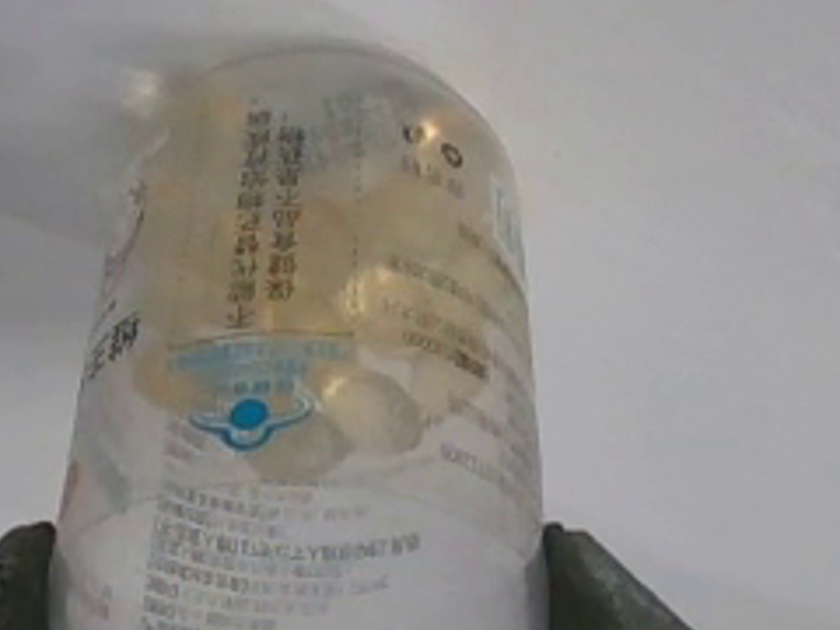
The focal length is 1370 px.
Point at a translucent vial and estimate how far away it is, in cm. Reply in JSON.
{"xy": [299, 565], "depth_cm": 12.0}
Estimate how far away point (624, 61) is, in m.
0.160
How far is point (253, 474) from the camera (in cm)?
12.3
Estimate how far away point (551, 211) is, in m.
0.180
